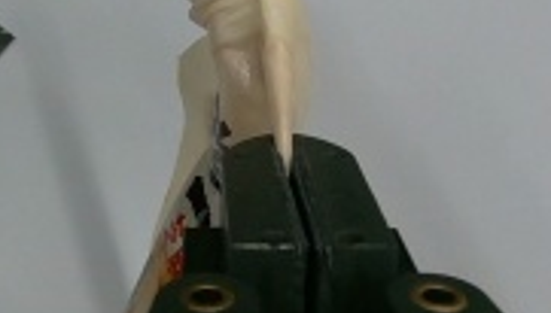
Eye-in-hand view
camera distance: the point at (x=35, y=98) less than the point at (x=296, y=311)? -> no
camera distance: the point at (x=515, y=226) less than the point at (x=19, y=296)? -> no
camera distance: the point at (x=254, y=223) less than the point at (x=369, y=107)? -> yes
Distance of the point at (x=41, y=74) from the lens? Roughly is fine. -> 28 cm
